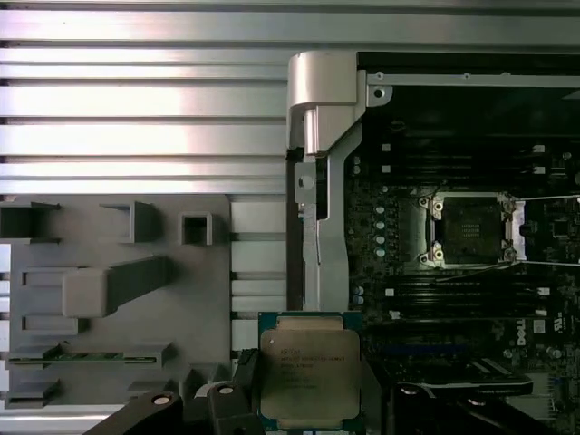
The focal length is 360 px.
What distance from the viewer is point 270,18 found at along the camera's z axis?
1.215 feet

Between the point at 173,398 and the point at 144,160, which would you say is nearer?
the point at 173,398

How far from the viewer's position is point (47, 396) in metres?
0.336

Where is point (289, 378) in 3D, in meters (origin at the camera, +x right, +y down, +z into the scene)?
(0.000, 0.066, 0.152)

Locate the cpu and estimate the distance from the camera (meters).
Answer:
(309, 371), 0.152 meters

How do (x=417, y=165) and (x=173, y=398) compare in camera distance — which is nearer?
(x=173, y=398)

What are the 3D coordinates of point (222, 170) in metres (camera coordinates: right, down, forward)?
(-0.068, -0.053, 0.366)

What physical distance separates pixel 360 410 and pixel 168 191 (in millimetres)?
284

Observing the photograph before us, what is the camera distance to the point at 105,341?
35.4 cm

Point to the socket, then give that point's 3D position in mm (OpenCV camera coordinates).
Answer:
(471,231), at (178, 9, 349)

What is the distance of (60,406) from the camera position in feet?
1.167

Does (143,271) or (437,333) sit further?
(437,333)

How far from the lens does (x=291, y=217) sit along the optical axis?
1.142 ft

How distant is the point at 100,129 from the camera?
0.365 meters

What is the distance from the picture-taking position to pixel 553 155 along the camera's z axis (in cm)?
35.5

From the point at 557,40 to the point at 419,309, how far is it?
1.059 feet

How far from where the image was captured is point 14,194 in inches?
14.29

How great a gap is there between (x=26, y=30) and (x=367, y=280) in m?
0.430

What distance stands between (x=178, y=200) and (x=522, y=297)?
351 mm

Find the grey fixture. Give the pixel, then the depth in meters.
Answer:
(117, 299), 0.236 meters
